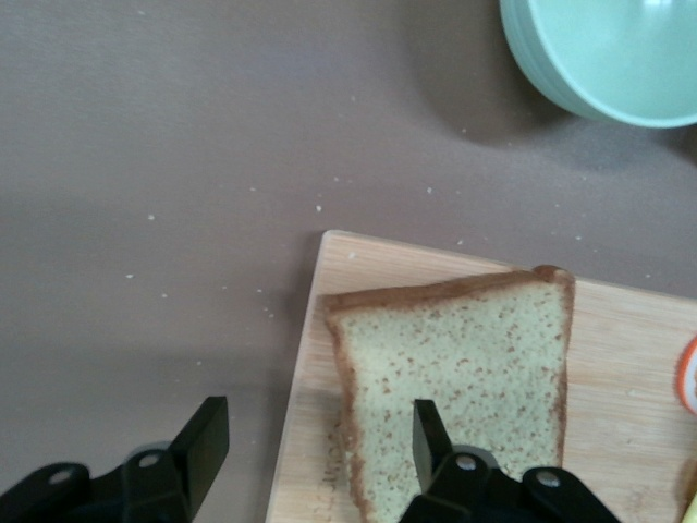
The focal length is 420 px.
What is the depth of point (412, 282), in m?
0.204
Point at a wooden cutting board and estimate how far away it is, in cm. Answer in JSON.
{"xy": [630, 447], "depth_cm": 23.6}
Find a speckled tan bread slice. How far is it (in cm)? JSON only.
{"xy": [477, 343], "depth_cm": 19.3}
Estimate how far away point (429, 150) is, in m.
0.203
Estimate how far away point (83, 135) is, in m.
0.180
